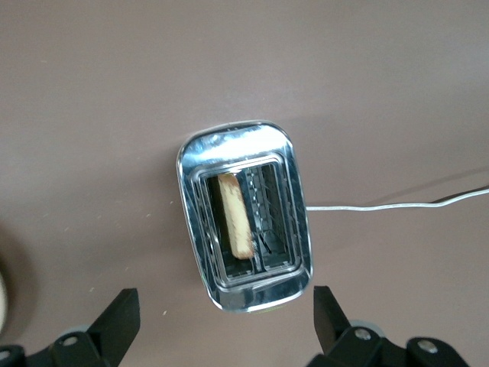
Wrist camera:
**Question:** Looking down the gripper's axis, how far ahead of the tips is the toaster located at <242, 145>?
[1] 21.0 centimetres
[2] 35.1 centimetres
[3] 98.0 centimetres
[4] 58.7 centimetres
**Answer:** 1

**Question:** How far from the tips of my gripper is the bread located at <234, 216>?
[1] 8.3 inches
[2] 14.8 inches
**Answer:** 1

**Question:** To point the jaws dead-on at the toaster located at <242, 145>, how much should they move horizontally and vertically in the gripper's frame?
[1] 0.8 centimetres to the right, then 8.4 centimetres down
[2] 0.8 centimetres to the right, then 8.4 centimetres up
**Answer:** 2

